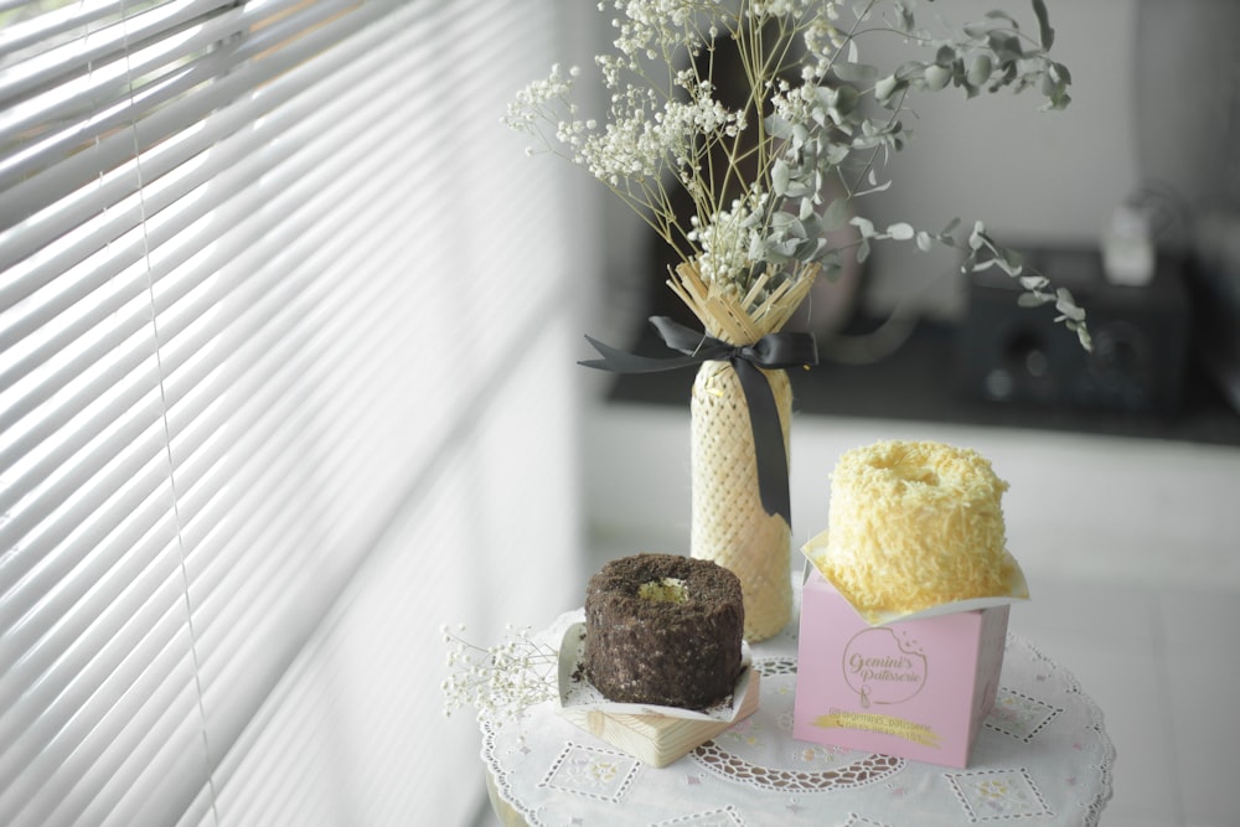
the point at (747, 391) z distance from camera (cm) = 139.0
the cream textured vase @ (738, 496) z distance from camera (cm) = 142.9
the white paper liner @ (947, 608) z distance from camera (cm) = 126.9
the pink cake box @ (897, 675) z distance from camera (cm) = 130.7
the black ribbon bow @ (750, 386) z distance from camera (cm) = 138.7
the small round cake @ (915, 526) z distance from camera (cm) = 126.4
